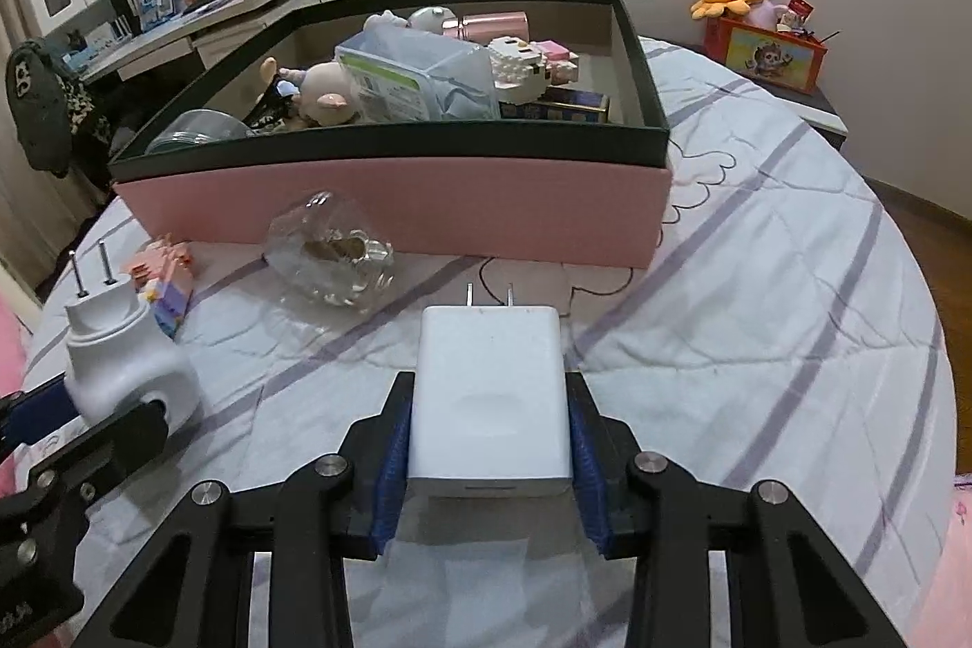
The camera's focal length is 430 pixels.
Operator: Find the true width of the white charger plug at <488, 417>.
Robot: 37mm
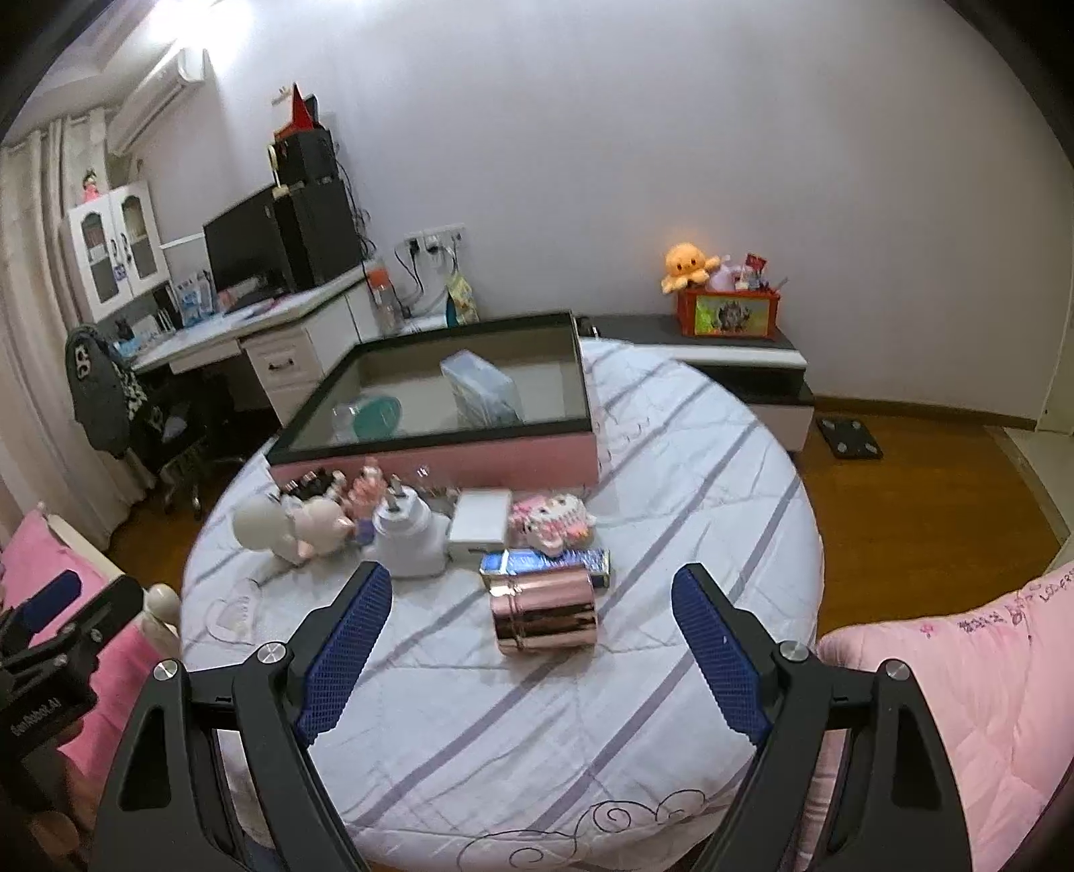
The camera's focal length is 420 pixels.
Operator: Find the true width of the rose-gold canister at <546, 610>.
Robot: 51mm
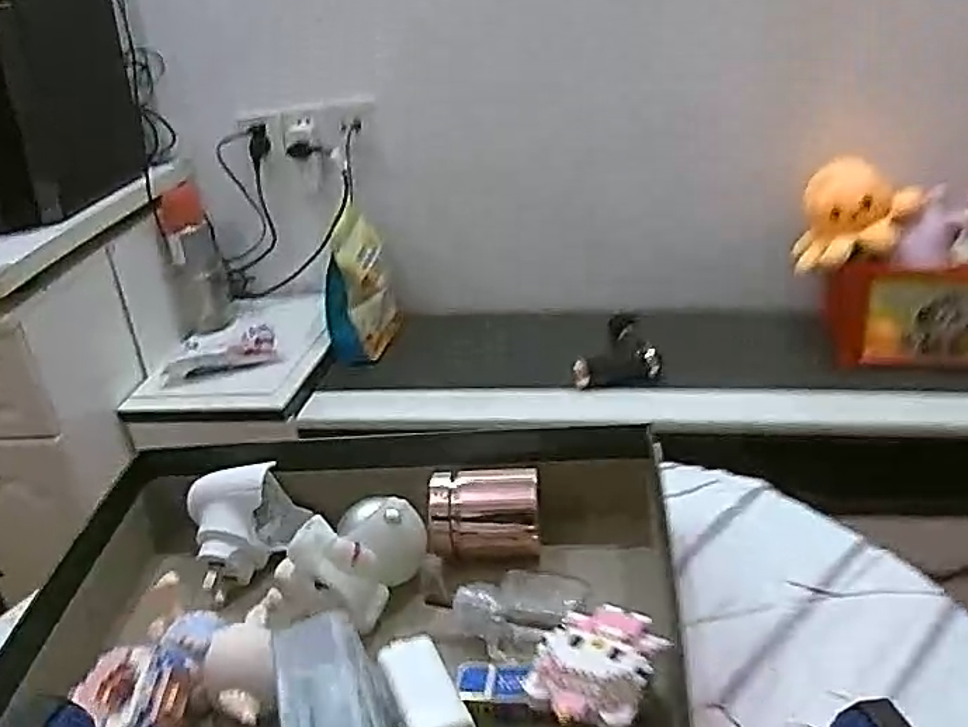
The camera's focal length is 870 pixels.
Operator: Find the true width of the rose-gold can at <475, 509>.
Robot: 53mm
